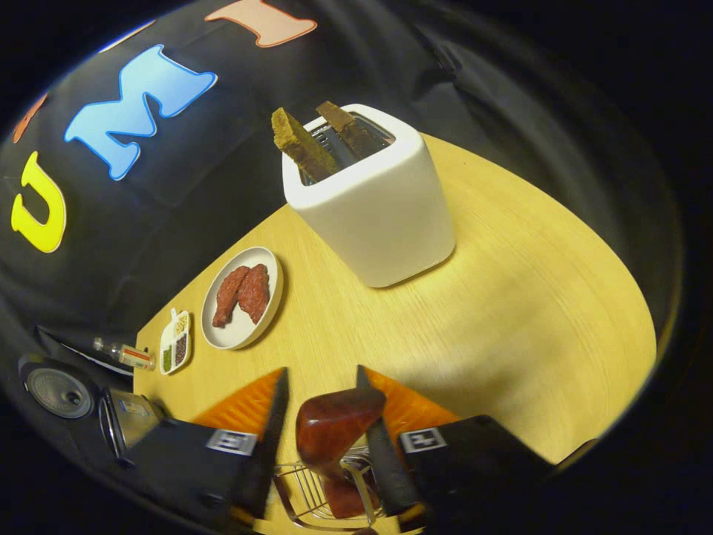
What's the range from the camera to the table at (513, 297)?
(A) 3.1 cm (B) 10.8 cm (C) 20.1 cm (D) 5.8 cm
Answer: (C)
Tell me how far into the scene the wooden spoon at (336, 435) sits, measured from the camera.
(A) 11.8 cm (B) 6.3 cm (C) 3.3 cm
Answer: (B)
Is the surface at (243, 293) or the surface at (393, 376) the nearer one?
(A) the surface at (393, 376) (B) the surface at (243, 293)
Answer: (A)
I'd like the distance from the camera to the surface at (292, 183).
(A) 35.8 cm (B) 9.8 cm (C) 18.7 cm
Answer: (C)
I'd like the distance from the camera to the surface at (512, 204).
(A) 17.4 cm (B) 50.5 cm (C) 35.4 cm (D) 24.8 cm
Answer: (D)
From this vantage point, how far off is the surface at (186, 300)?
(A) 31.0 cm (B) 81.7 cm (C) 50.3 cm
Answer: (C)
